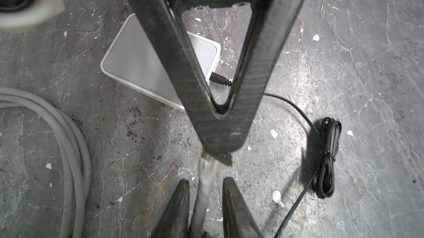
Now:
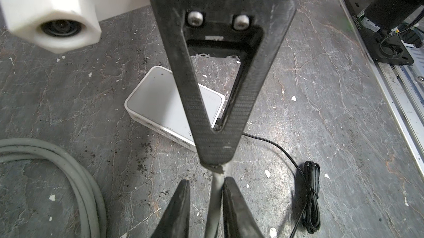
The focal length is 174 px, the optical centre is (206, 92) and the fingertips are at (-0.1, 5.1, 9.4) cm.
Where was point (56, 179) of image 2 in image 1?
[49, 148]
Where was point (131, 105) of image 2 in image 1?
[108, 67]
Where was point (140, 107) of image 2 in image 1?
[118, 67]
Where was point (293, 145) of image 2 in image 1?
[309, 99]
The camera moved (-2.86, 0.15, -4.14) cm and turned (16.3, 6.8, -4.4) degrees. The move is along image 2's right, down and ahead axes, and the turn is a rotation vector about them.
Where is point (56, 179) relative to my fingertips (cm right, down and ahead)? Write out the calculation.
Same point in image 1: (49, 148)
Lens distortion: small
Corrected for the turn = (49, 148) rotated by (-16.3, -6.8, 4.4) degrees = (-30, 206)
Disparity in x = -30 − 56 = -86 px
Pixels from centre = -30 − 206 = -236 px
Depth = (focal length × move right − pixels from centre × move ahead) ÷ disparity = (174 × (-2.86) − (-236) × (-4.14)) ÷ (-86) = (-497.64 − 977.04) ÷ (-86) = -1474.68 ÷ (-86) = 17.1 cm
Right of the camera ≈ -14.8 cm
Down from the camera ≈ 8.1 cm
Offset = (right, down, depth) − fingertips = (-14.8, 8.1, 17.1) − (-0.1, 5.1, 9.4) = (-14.7, 3.0, 7.7) cm
Between the fingers? no
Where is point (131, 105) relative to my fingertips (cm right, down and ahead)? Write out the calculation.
Same point in image 1: (108, 67)
Lens distortion: small
Corrected for the turn = (108, 67) rotated by (-16.3, -6.8, 4.4) degrees = (80, 108)
Disparity in x = 80 − 131 = -51 px
Pixels from centre = 80 − 206 = -126 px
Depth = (focal length × move right − pixels from centre × move ahead) ÷ disparity = (174 × (-2.86) − (-126) × (-4.14)) ÷ (-51) = (-497.64 − 521.64) ÷ (-51) = -1019.28 ÷ (-51) = 20.0 cm
Right of the camera = (x − centre x) × depth ÷ focal length = (131 − 206) × 20.0 ÷ 174 = -8.6 cm
Down from the camera = (y − centre y) × depth ÷ focal length = (105 − 92) × 20.0 ÷ 174 = 1.5 cm
Offset = (right, down, depth) − fingertips = (-8.6, 1.5, 20.0) − (-0.1, 5.1, 9.4) = (-8.5, -3.6, 10.6) cm
Between the fingers? no
